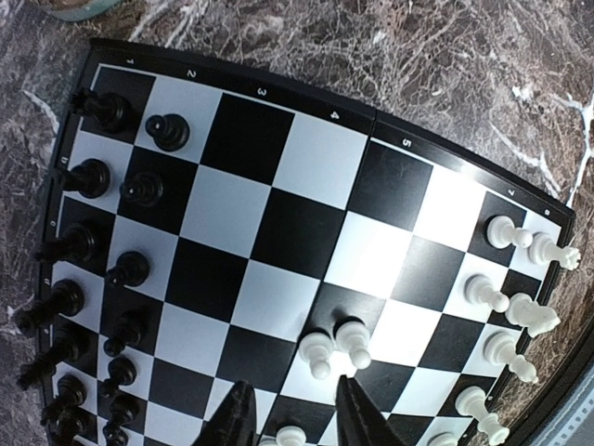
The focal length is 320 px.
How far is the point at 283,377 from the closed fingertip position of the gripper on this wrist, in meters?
0.05

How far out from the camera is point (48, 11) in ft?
0.36

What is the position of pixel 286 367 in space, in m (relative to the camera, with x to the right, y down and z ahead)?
(-0.001, 0.068, 0.141)

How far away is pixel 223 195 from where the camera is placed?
129mm

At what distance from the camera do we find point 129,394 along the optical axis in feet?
0.46

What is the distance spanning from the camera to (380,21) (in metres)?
0.14

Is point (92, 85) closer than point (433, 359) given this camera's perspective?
Yes

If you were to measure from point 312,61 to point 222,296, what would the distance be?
115mm

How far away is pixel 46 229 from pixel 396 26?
0.671ft

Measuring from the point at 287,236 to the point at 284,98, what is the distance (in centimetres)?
5.7

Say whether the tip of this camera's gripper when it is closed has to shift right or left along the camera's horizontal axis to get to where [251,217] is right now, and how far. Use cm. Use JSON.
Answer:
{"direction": "left", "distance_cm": 1.8}

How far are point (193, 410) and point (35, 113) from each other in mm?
187

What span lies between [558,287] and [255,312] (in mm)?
199

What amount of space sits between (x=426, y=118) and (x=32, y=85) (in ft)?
0.72

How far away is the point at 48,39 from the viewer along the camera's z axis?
0.420ft

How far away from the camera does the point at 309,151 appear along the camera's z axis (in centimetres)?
12.8

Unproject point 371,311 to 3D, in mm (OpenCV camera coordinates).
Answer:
(38, 40, 138)

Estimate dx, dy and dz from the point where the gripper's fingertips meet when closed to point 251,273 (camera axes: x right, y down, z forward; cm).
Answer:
(-1.8, -3.3, 4.1)

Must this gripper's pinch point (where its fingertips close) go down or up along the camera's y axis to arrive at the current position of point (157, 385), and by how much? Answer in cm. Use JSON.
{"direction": "down", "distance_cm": 2.9}

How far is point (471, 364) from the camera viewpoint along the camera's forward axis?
0.478 ft

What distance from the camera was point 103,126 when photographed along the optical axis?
0.12 meters

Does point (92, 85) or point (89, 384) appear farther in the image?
point (89, 384)

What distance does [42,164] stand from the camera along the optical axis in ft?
0.46

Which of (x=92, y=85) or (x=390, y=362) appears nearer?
(x=92, y=85)

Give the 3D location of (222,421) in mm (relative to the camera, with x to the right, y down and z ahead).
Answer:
(-16, 49, 67)
